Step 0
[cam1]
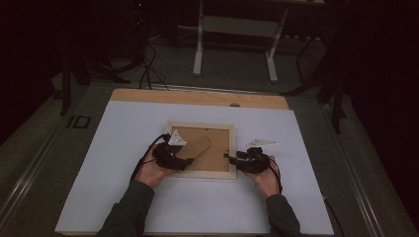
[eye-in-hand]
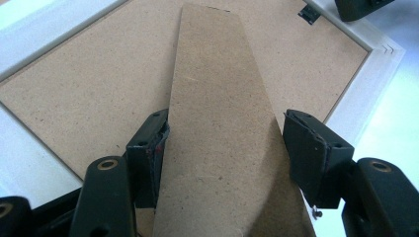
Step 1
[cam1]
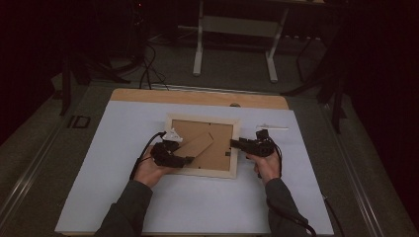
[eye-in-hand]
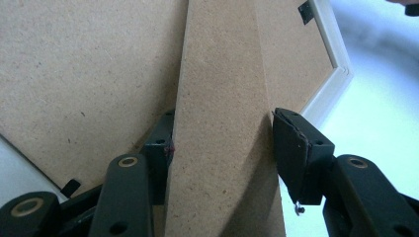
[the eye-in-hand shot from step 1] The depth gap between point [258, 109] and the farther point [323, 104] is 96 millimetres.
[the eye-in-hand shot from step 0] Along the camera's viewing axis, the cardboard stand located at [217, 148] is 85 millimetres out.
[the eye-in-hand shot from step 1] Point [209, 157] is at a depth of 85 millimetres.
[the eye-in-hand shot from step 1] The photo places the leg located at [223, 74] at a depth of 104 millimetres.
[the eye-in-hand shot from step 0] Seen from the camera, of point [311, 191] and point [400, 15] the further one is point [400, 15].
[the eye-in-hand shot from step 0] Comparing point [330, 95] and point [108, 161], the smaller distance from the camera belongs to point [108, 161].
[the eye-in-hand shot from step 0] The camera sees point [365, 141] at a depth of 159 millimetres.
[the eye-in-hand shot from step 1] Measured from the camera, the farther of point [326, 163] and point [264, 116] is point [264, 116].
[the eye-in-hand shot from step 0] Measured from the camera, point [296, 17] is 209 millimetres away.
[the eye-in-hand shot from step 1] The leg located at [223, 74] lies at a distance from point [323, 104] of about 136 millimetres.
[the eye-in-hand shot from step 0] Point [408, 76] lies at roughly 185 millimetres from the camera.
